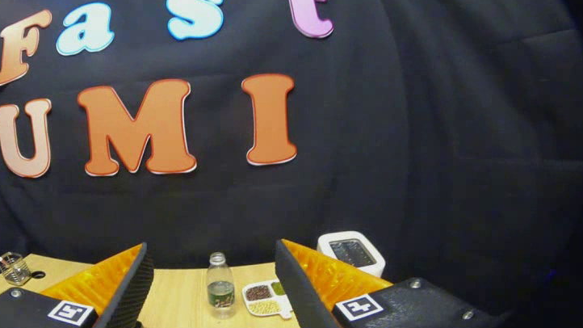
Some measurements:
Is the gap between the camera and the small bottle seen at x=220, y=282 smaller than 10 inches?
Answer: No
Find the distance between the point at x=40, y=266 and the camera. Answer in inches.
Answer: 19.8
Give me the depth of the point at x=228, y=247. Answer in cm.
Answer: 79.6
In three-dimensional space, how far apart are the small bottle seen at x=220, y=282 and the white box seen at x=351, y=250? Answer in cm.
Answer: 29.3
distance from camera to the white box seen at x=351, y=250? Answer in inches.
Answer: 22.0
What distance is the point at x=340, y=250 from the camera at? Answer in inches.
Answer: 21.9
